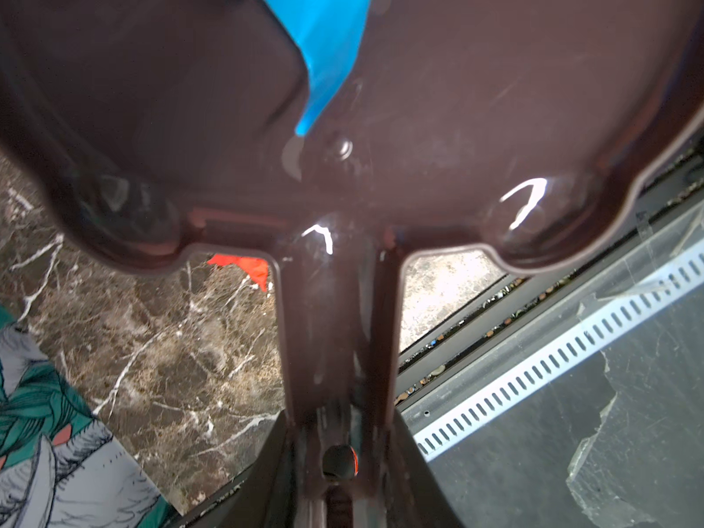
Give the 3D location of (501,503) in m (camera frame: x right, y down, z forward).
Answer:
(0.189, 0.284, 0.394)

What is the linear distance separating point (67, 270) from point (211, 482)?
0.342 meters

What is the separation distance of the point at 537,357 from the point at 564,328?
0.140 ft

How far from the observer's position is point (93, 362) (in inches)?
16.04

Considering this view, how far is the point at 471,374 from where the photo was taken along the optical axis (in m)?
0.369

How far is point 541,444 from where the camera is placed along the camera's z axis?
0.376m

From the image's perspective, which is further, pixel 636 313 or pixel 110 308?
pixel 110 308

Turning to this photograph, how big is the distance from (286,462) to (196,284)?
0.364 meters

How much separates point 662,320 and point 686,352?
0.043 meters

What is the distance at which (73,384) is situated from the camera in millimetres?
416

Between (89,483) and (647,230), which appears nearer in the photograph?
(647,230)

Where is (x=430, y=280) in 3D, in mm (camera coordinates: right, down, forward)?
(91, 17, 355)

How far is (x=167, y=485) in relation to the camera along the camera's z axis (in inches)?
17.05

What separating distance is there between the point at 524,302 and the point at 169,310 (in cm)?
44.3

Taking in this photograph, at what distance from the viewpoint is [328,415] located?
0.225ft

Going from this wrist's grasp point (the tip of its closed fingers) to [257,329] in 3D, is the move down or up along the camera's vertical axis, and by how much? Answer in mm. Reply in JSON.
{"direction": "down", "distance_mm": 31}

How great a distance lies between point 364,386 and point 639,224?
40.6cm

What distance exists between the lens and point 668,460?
36.8 centimetres

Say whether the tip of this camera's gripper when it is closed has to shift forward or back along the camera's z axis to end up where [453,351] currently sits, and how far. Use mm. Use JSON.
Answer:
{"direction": "forward", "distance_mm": 272}

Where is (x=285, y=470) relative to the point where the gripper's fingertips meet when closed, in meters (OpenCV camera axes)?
(-0.009, -0.007, -0.032)

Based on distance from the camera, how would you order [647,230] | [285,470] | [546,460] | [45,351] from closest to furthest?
[285,470] < [647,230] < [546,460] < [45,351]

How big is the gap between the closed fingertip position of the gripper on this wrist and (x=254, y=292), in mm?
303

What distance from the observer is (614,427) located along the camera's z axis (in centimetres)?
36.6

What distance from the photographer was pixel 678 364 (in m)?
0.348

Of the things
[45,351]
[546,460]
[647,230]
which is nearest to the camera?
[647,230]

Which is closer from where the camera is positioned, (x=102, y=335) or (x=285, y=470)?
(x=285, y=470)

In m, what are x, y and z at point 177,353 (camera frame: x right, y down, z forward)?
(-0.238, 0.114, 0.396)
